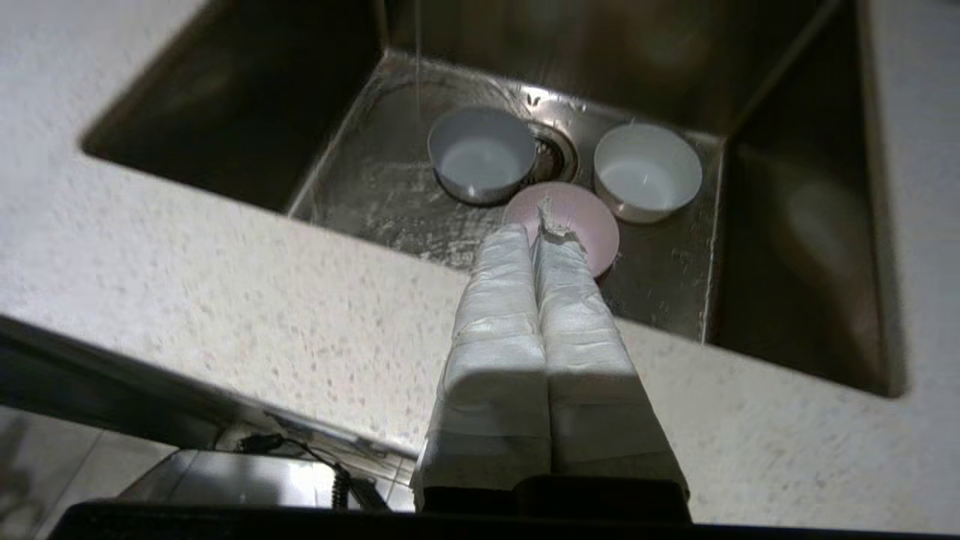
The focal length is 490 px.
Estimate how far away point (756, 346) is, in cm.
41.3
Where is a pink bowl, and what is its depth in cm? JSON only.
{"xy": [580, 217], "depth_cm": 54.3}
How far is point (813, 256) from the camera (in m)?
0.369
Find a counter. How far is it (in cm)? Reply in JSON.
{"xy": [224, 278], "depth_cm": 24.9}
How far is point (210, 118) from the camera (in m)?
0.412
